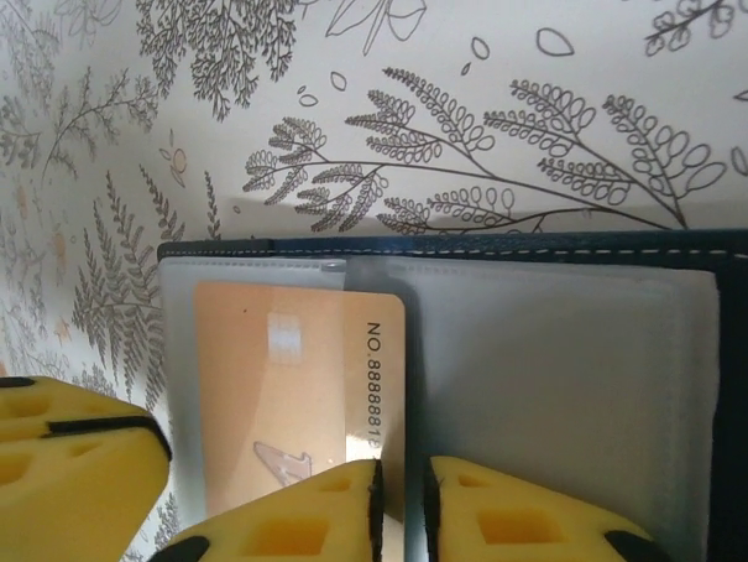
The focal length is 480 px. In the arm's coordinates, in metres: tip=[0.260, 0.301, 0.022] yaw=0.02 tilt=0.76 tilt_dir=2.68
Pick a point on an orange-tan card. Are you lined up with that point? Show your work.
Orange-tan card: pixel (301, 365)
Where the gripper would land if lowered vertically: (405, 480)
Offset right in the picture ≈ -0.027 m
Offset up in the picture ≈ 0.020 m
Picture right, in the arm's axes = (cos(yaw), sin(yaw)) = (cos(0.02), sin(0.02)) = (1.000, 0.020)
Picture up, in the arm's axes = (-sin(yaw), cos(yaw)) = (-0.020, 1.000)
Move = offset right × picture right + offset up × picture up = -0.027 × (1.000, 0.020) + 0.020 × (-0.020, 1.000) = (-0.027, 0.019) m
Goal = tip + move = (0.260, 0.301) + (-0.027, 0.019) = (0.233, 0.320) m
Distance to move = √((-0.027)² + 0.019²) = 0.033 m
Lined up (within 0.02 m)? 0.033 ≥ 0.02, so no
